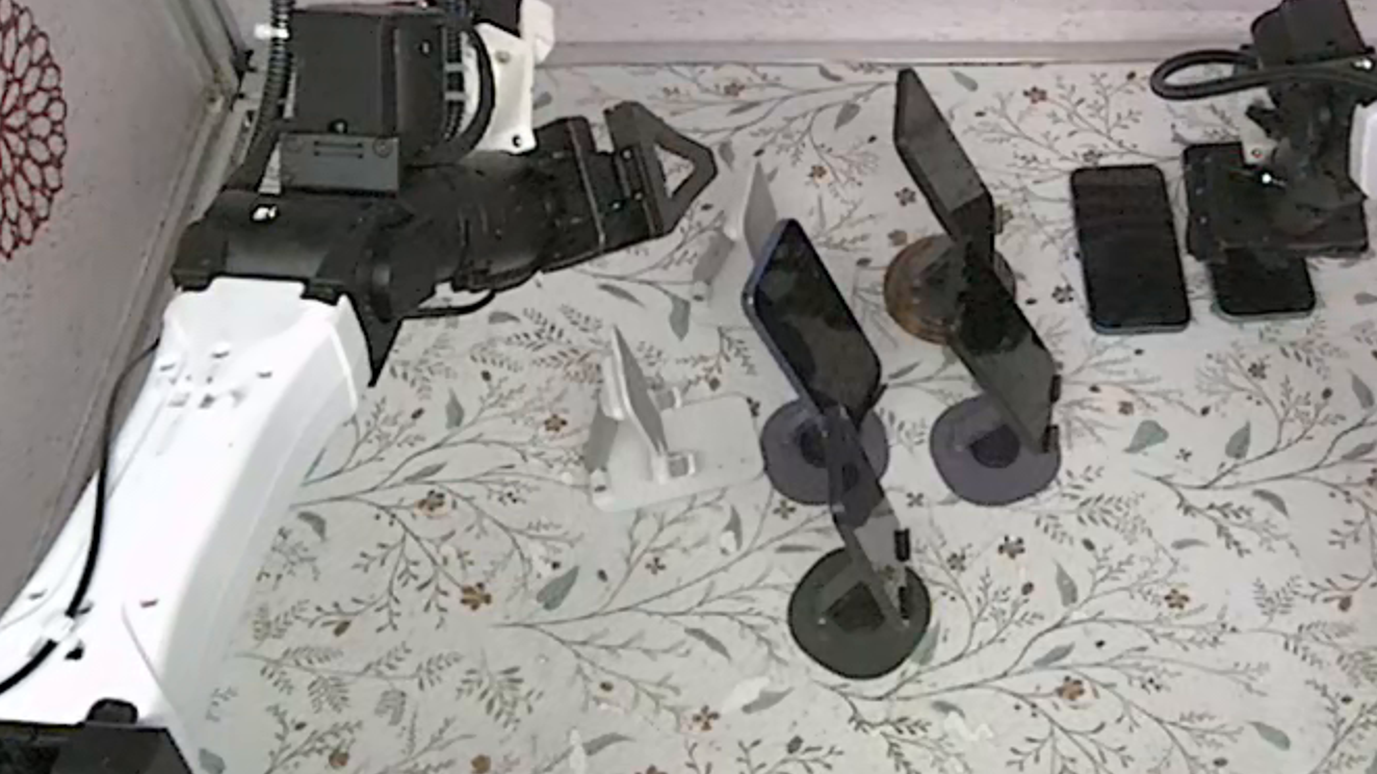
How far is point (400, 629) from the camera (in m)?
0.935
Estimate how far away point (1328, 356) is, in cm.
106.4
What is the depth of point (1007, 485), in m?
0.998
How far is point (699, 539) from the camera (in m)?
0.973
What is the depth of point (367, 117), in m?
0.632
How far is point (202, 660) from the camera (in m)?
0.476
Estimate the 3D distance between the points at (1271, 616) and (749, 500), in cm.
33.1
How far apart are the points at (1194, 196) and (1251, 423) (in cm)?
15.5
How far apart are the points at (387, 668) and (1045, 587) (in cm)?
39.6
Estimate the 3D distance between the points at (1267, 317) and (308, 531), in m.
0.646
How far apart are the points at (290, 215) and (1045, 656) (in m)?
0.535
